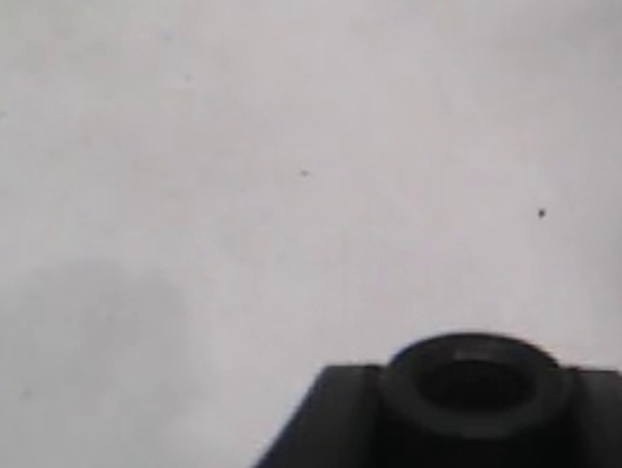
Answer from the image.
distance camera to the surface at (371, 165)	29.1 cm.
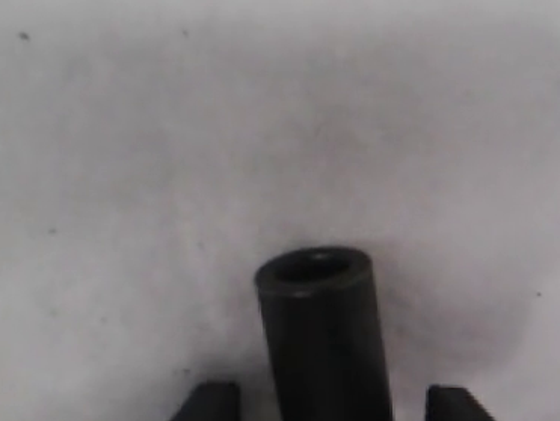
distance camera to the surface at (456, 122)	11.6 cm.
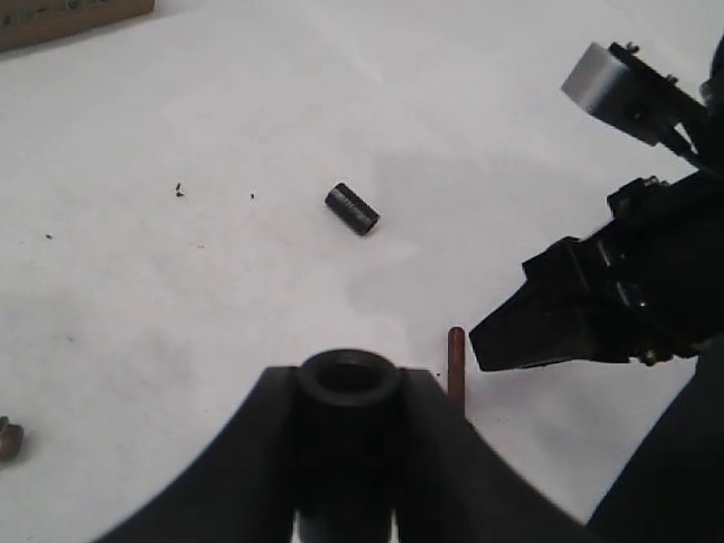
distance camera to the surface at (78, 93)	38.0 cm.
